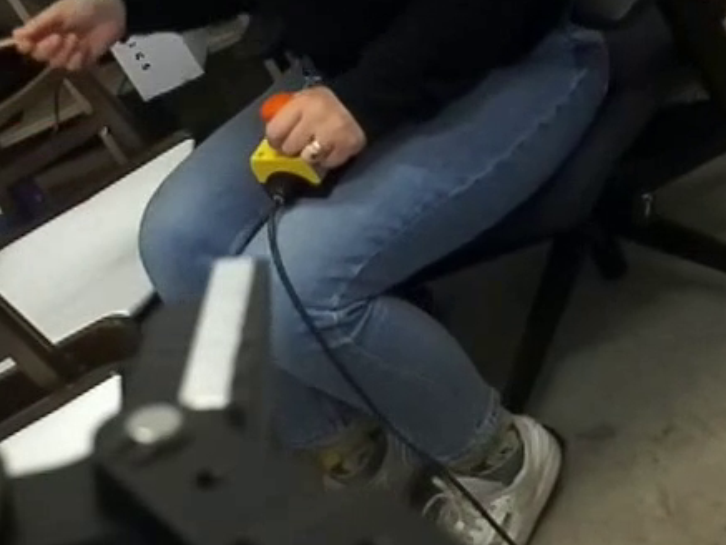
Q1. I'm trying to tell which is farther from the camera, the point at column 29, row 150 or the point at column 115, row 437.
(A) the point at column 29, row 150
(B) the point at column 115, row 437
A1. A

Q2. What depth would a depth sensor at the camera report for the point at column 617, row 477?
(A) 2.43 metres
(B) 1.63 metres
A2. B

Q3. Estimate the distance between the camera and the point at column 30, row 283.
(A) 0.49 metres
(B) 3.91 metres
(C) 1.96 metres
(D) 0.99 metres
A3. C

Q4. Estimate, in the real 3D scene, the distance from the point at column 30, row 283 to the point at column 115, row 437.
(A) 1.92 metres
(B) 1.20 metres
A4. A

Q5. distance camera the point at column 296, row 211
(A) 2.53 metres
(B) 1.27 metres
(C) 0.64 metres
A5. B

